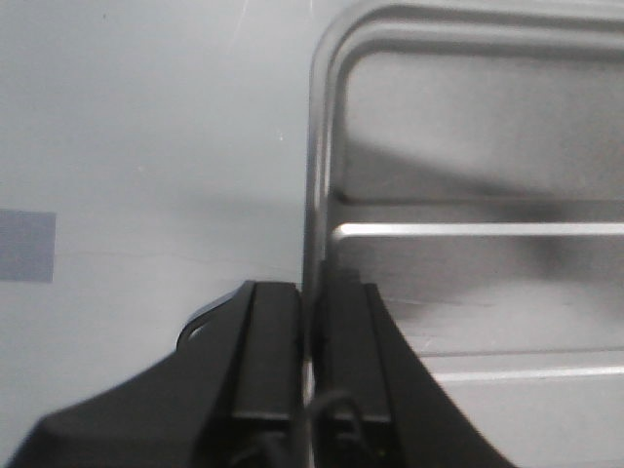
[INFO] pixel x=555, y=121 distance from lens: 139 millimeters
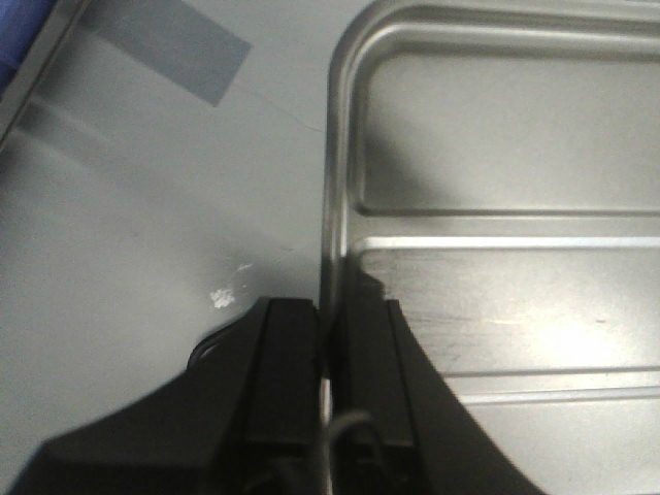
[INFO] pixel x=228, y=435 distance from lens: 63 millimeters
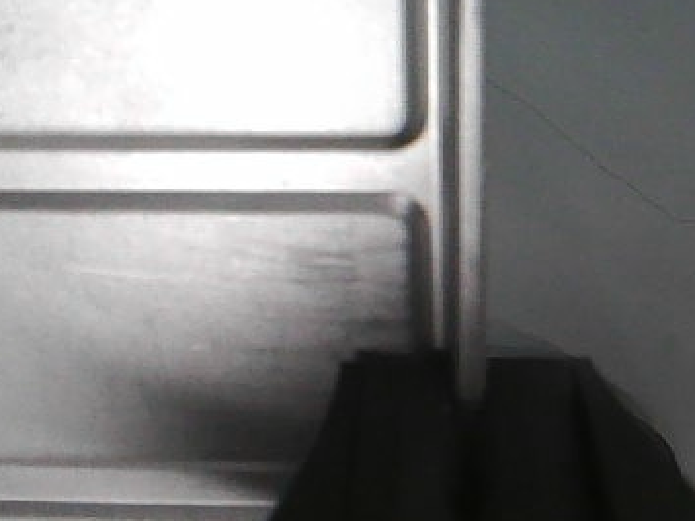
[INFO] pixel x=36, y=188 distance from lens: 122 millimeters
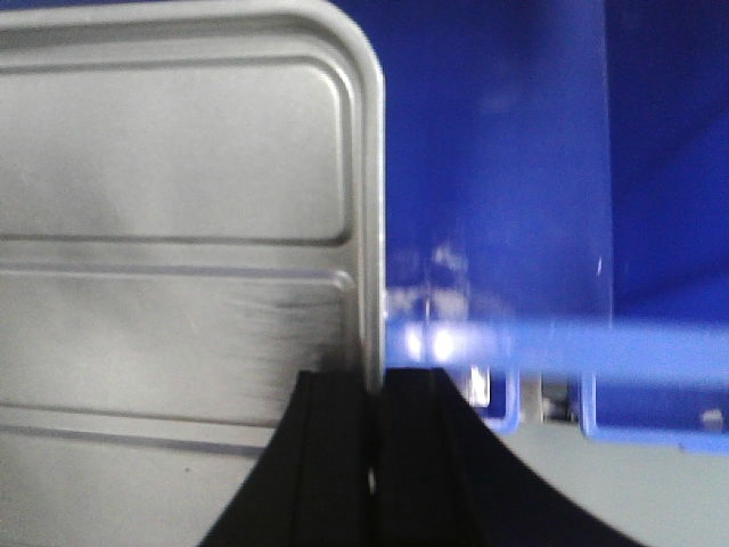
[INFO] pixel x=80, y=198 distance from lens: 135 millimeters
